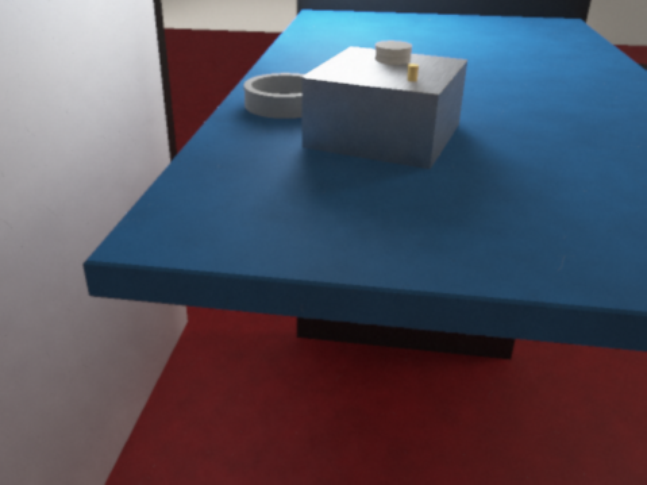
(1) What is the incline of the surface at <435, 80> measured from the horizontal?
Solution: 0 degrees.
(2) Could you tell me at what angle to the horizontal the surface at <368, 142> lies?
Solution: 90 degrees.
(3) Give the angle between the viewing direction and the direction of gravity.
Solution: 59 degrees.
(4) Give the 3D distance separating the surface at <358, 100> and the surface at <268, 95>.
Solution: 143 mm.
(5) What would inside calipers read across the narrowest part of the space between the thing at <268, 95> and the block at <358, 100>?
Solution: 24 mm.
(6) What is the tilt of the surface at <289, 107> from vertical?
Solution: 0 degrees.
